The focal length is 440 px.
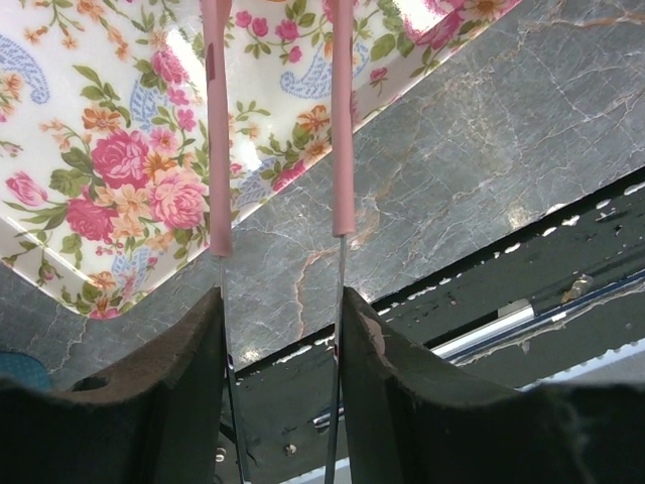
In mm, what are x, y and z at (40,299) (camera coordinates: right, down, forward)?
(-170, 35, 250)

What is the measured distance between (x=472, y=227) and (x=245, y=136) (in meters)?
0.133

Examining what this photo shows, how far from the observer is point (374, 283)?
262mm

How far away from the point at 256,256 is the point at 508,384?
0.655 ft

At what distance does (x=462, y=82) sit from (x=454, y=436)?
0.626 ft

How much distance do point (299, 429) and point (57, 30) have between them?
0.285 metres

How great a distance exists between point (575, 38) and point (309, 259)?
0.163 metres

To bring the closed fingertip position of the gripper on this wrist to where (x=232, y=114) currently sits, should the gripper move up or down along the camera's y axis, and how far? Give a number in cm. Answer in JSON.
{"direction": "up", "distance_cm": 7.8}

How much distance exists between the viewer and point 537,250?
0.258 m

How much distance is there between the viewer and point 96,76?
0.186 metres

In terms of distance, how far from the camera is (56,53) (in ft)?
0.589

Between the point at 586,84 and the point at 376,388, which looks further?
the point at 586,84

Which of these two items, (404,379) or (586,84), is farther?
(586,84)

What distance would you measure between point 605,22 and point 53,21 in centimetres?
23.6

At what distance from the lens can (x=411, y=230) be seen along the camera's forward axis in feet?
0.804

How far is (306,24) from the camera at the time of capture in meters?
0.184

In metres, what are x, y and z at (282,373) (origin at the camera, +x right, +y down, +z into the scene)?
(-0.027, 0.089, 0.294)

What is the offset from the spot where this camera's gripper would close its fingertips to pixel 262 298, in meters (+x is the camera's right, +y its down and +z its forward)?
(-0.023, 0.015, 0.113)

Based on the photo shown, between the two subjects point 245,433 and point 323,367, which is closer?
point 323,367

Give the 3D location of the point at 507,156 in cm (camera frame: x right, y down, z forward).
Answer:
(9.3, -4.3, 22.7)

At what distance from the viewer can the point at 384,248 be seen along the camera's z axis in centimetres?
25.0

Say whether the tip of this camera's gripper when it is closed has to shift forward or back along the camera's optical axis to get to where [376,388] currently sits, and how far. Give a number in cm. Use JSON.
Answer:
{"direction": "back", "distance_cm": 7.2}

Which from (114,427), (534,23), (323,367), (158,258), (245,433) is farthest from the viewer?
(245,433)

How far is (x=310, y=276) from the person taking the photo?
256mm

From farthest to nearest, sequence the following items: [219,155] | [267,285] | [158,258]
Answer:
[267,285], [158,258], [219,155]

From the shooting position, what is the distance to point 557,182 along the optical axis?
0.778 feet

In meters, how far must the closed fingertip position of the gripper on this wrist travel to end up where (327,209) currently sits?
0.094
